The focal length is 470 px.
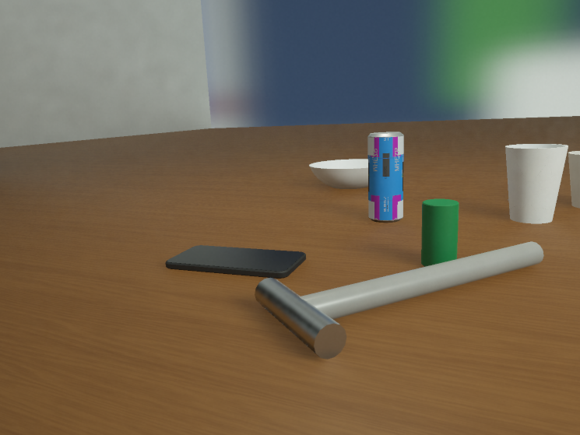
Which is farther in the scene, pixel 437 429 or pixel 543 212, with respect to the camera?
pixel 543 212

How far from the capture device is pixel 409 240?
0.614 meters

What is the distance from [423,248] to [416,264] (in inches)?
0.87

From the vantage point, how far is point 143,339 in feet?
1.227

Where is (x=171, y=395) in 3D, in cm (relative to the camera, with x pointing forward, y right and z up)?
(29.7, -7.5, -11.4)

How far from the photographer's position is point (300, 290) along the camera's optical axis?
46.0 cm

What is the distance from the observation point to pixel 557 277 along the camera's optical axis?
18.13 inches

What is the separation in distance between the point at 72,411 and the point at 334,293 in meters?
0.204

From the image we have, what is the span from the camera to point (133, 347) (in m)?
0.362

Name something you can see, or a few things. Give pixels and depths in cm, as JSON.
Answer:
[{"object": "cup", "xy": [534, 180], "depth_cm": 64.6}, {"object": "hammer", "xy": [380, 294], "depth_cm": 39.8}, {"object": "cylinder", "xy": [439, 231], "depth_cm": 48.9}, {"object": "phone", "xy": [237, 261], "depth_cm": 53.5}]

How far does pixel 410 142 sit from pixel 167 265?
6.261ft

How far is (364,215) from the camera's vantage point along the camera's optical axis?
76.4 centimetres

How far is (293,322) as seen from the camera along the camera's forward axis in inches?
13.86

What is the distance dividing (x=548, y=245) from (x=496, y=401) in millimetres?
354

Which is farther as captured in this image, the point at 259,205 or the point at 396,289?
the point at 259,205

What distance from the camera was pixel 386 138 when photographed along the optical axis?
67.9 centimetres

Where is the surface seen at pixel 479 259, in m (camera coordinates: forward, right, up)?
(0.452, 0.185, -0.041)

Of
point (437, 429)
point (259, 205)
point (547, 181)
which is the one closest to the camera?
point (437, 429)
